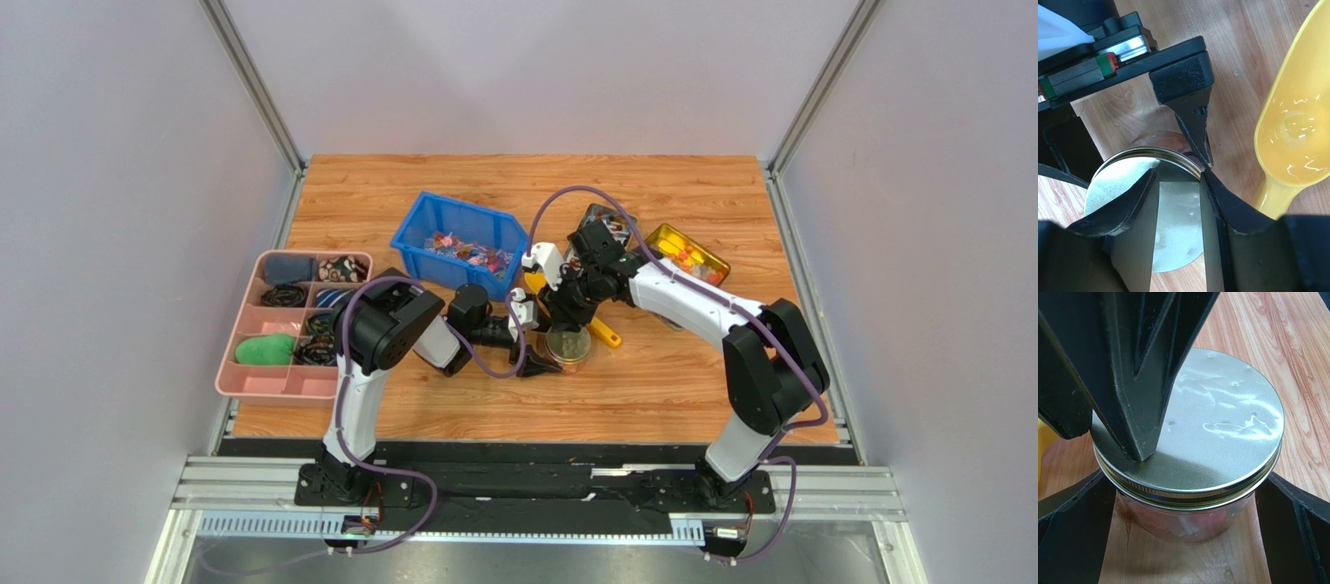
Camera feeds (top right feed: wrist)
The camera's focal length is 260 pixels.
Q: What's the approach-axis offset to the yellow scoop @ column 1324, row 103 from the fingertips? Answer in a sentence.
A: The yellow scoop @ column 1324, row 103 is 48 mm ahead.
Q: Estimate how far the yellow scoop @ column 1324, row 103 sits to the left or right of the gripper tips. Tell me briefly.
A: 96 mm to the right or so.
